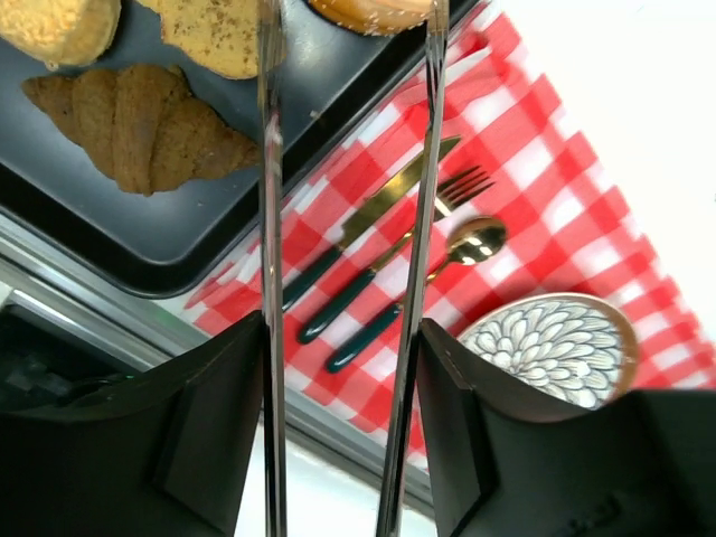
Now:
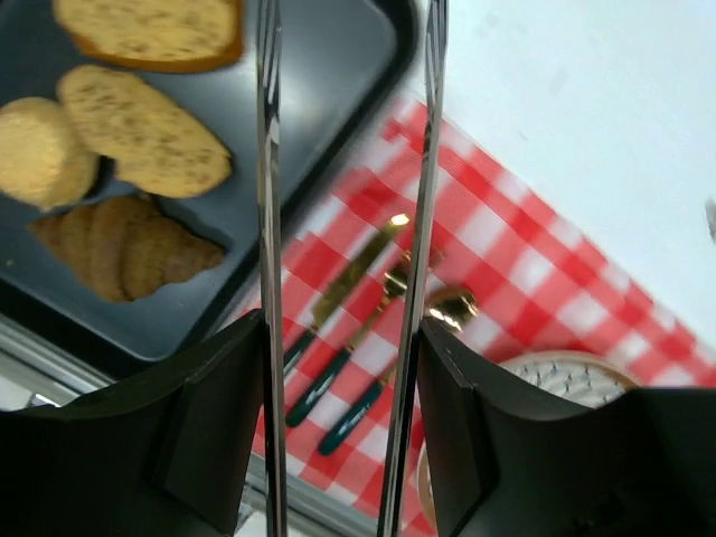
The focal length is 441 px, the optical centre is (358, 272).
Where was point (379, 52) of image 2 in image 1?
out of view
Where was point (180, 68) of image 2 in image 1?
out of view
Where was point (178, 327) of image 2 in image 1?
[193, 229]
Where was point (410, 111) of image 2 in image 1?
[491, 22]
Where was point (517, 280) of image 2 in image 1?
[548, 219]
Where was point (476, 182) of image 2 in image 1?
[534, 113]
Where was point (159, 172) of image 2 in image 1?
[212, 42]
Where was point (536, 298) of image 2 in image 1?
[559, 238]
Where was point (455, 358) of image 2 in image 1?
on the gripper
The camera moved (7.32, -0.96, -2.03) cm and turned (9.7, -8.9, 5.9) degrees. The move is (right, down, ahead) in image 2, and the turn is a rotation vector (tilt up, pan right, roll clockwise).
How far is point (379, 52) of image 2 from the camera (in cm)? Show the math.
In image 1: out of view, so can't triangulate
Depth ≈ 29.3 cm
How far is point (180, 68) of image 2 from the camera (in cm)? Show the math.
In image 1: out of view, so can't triangulate
Depth ≈ 27.6 cm
